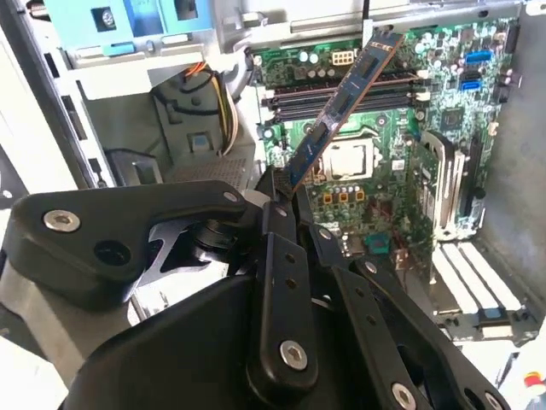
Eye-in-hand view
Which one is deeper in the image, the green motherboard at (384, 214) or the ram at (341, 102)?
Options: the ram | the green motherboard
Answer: the green motherboard
